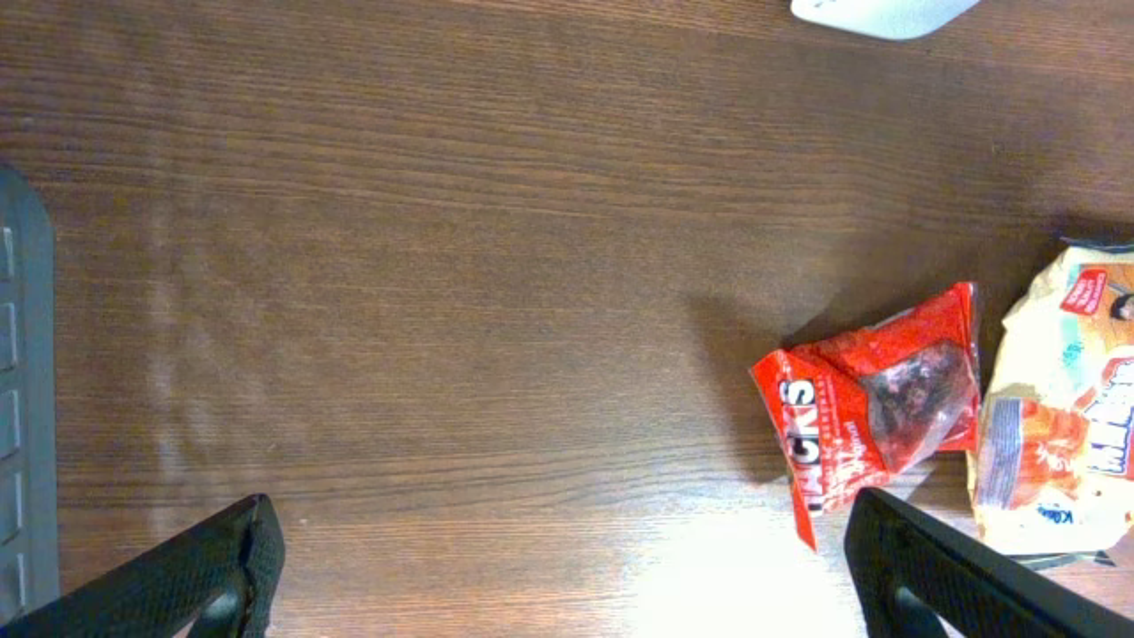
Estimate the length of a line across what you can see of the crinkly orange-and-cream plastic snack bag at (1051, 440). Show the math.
Real size ~ 18.0 cm
Edge pixels: (1051, 264), (1051, 552)
Size in pixels = 552 - 264 = 288 px
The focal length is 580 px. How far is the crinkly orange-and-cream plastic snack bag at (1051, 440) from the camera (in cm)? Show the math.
Depth = focal length * real size / size in pixels = 580 * 18.0 / 288 = 36.2 cm
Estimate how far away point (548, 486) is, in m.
0.34
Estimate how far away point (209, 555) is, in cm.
7.9
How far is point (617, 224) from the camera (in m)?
0.33
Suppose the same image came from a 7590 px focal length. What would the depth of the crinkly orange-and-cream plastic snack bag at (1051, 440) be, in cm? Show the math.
Depth = focal length * real size / size in pixels = 7590 * 18.0 / 288 = 474.4 cm
